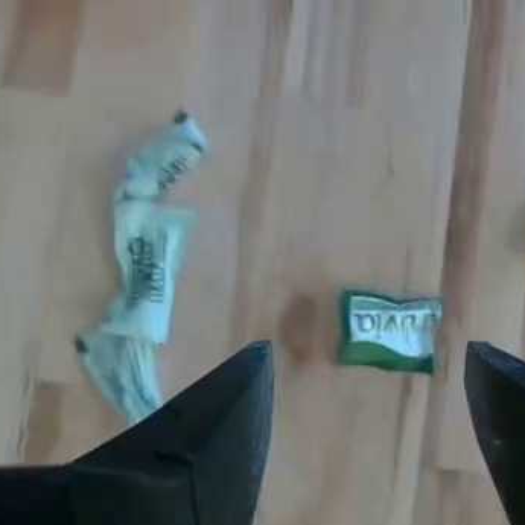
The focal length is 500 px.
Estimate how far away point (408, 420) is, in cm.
23.1
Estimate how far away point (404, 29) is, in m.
0.24
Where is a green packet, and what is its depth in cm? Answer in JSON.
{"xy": [390, 324], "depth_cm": 22.7}
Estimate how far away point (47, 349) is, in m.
0.21
